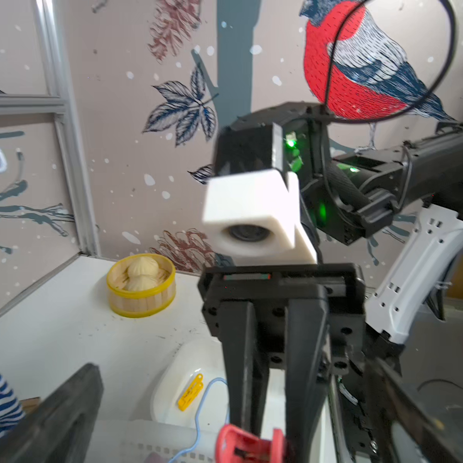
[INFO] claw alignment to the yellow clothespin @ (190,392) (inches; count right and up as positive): [-3, -14]
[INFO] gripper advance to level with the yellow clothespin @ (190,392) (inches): 8
